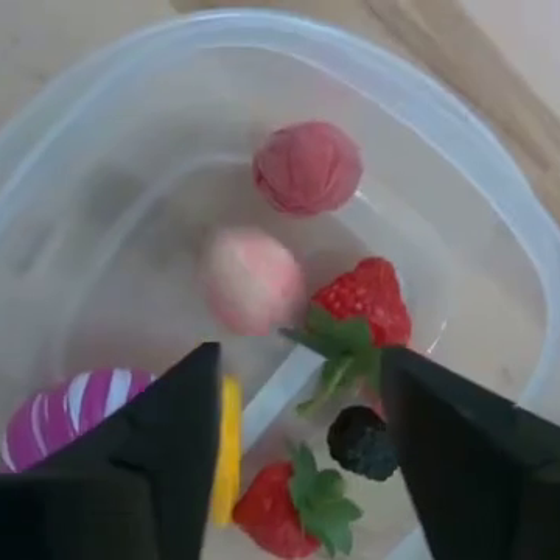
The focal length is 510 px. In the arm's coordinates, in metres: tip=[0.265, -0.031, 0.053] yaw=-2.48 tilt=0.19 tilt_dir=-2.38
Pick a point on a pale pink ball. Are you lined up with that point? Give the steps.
Pale pink ball: at (248, 280)
Going straight down, the gripper lands at: (276, 298)
Error right in the image ≈ -0.008 m
Error up in the image ≈ 0.006 m
Image right, in the arm's axes = (cos(yaw), sin(yaw)) = (cos(-2.48), sin(-2.48)) = (-0.789, -0.614)
Image up, in the arm's axes = (-sin(yaw), cos(yaw)) = (0.614, -0.789)
Move = error right * image right + error up * image up = -0.008 * (-0.789, -0.614) + 0.006 * (0.614, -0.789) = (0.010, 0.000) m
New position = tip + move = (0.265, -0.031) + (0.010, 0.000) = (0.275, -0.031) m
Distance to move = sqrt(0.010^2 + 0.000^2) = 0.010 m
Lined up (within 0.02 m)? 0.010 < 0.02, so yes
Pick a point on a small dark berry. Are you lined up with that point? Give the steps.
Small dark berry: at (360, 444)
Going straight down, the gripper lands at: (276, 298)
Error right in the image ≈ 0.033 m
Error up in the image ≈ -0.062 m
Image right, in the arm's axes = (cos(yaw), sin(yaw)) = (cos(-2.48), sin(-2.48)) = (-0.789, -0.614)
Image up, in the arm's axes = (-sin(yaw), cos(yaw)) = (0.614, -0.789)
Move = error right * image right + error up * image up = 0.033 * (-0.789, -0.614) + (-0.062) * (0.614, -0.789) = (-0.064, 0.029) m
New position = tip + move = (0.265, -0.031) + (-0.064, 0.029) = (0.201, -0.002) m
Distance to move = sqrt((-0.064)^2 + 0.029^2) = 0.070 m
Lined up (within 0.02 m)? 0.070 >= 0.02, so no
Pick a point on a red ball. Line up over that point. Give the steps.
Red ball: at (307, 165)
Going straight down, the gripper lands at: (276, 298)
Error right in the image ≈ 0.009 m
Error up in the image ≈ 0.037 m
Image right, in the arm's axes = (cos(yaw), sin(yaw)) = (cos(-2.48), sin(-2.48)) = (-0.789, -0.614)
Image up, in the arm's axes = (-sin(yaw), cos(yaw)) = (0.614, -0.789)
Move = error right * image right + error up * image up = 0.009 * (-0.789, -0.614) + 0.037 * (0.614, -0.789) = (0.016, -0.035) m
New position = tip + move = (0.265, -0.031) + (0.016, -0.035) = (0.281, -0.066) m
Distance to move = sqrt(0.016^2 + (-0.035)^2) = 0.038 m
Lined up already (within 0.02 m)? 0.038 >= 0.02, so no
